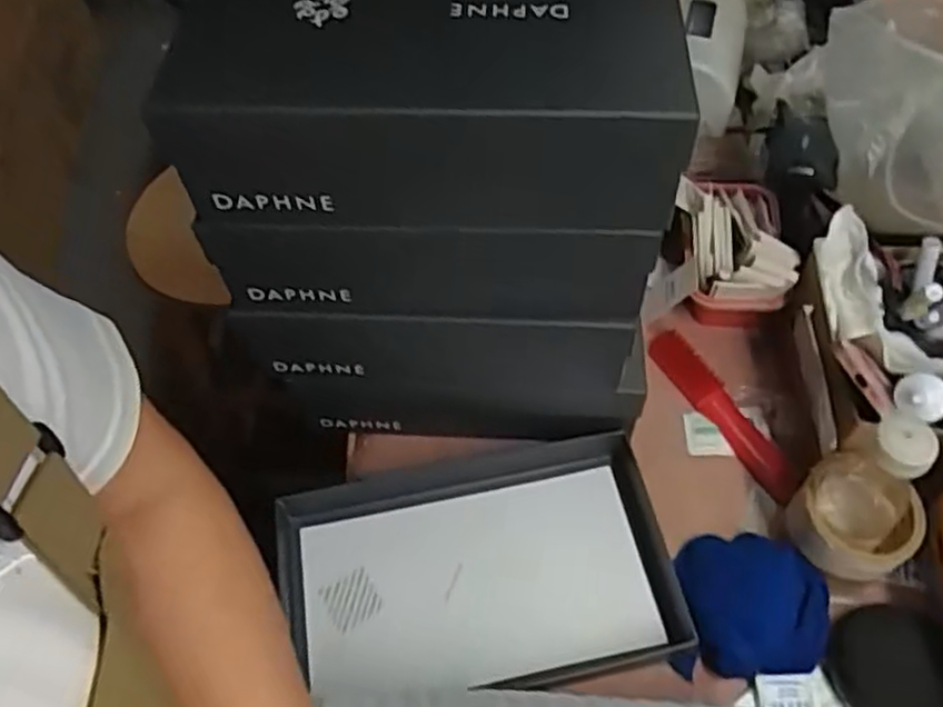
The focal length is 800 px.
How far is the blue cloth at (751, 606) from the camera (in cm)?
62.3
